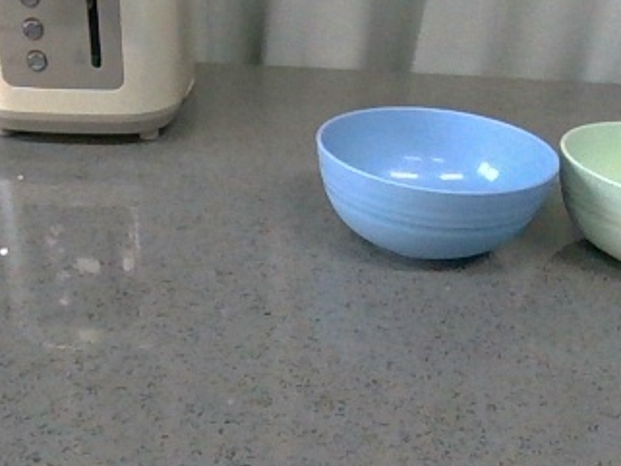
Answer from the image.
(1) What is the depth value of pixel (200, 64)?
Solution: 0.805 metres.
(2) What is the depth value of pixel (399, 28)?
Solution: 0.824 metres.
(3) What is the depth value of pixel (443, 101)?
Solution: 0.738 metres.
(4) What is the depth value of pixel (604, 300)?
Solution: 0.416 metres.
(5) What is the depth value of pixel (463, 144)?
Solution: 0.501 metres.
